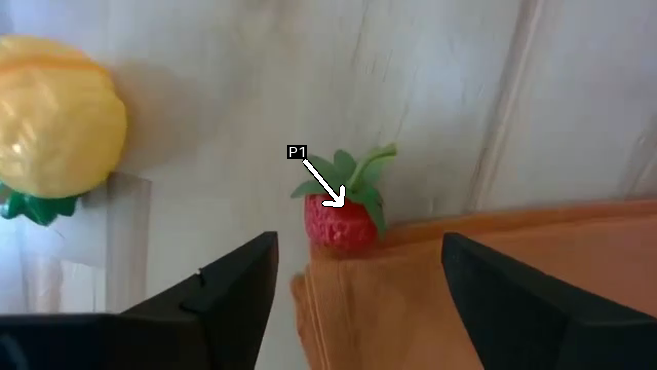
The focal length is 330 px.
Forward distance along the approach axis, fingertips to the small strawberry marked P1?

About 16 mm along the axis.

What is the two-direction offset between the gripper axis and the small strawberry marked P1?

Slide 6 mm left and 8 mm up.

